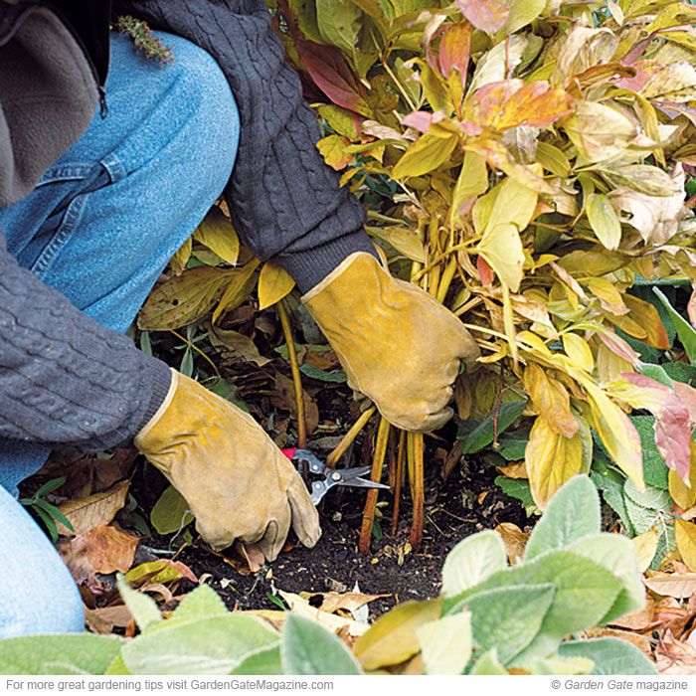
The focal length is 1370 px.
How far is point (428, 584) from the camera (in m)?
1.565
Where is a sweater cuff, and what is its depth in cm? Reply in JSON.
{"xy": [323, 259], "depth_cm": 148.9}
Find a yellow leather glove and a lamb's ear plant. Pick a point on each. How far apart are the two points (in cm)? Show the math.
Yellow leather glove: pixel (228, 471), depth: about 146.8 cm
Lamb's ear plant: pixel (522, 602), depth: about 99.1 cm
Difference across the image: about 26.0 cm
Depth difference = 146.8 - 99.1 = 47.7 cm
Distance = sqrt(difference across the image^2 + depth difference^2) = sqrt(26.0^2 + 47.7^2) = 54.3 cm
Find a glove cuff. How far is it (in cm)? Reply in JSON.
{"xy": [159, 410], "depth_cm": 141.7}
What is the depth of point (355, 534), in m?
1.652
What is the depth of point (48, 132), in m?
1.294
